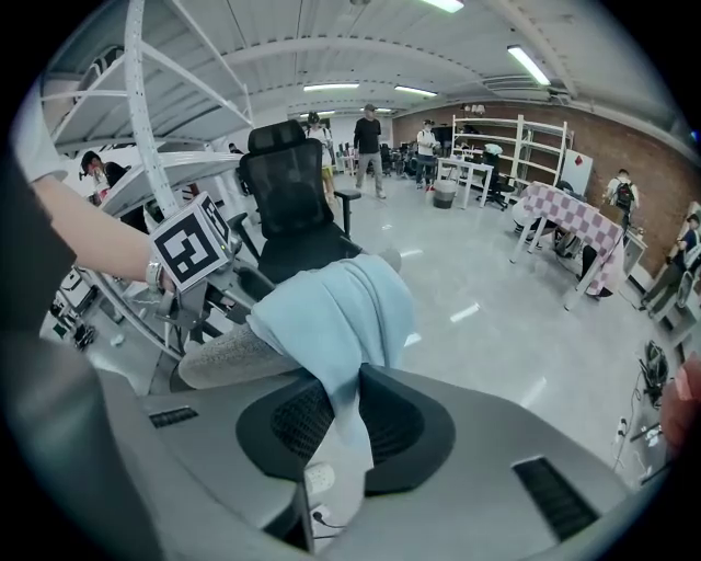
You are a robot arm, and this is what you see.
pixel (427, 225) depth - 2.0 m
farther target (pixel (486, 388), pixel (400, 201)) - Pixel (400, 201)
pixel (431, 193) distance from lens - 2.6 m
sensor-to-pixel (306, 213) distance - 1.0 m
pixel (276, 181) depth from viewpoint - 0.9 m
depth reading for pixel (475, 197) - 2.9 m
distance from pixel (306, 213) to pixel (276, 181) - 0.3 m
